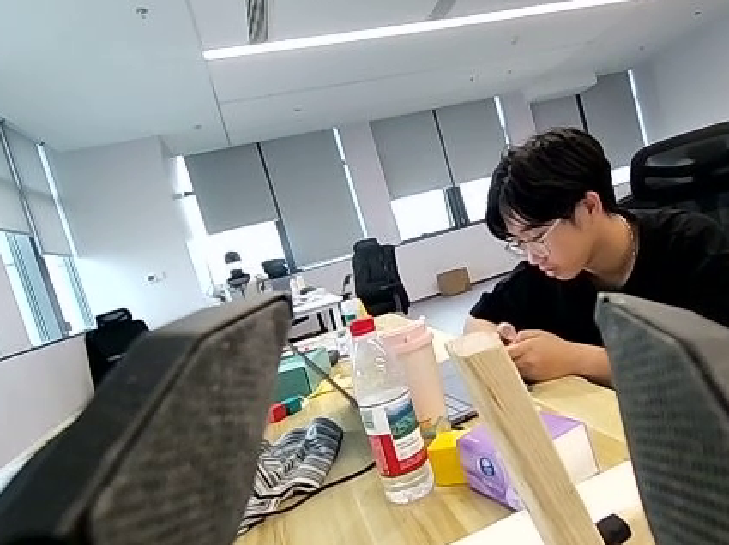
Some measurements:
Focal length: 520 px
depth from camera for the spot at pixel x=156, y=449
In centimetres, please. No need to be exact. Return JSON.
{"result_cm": 6}
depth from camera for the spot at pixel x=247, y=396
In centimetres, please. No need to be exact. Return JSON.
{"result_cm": 8}
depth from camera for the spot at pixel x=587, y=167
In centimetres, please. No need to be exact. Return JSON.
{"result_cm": 79}
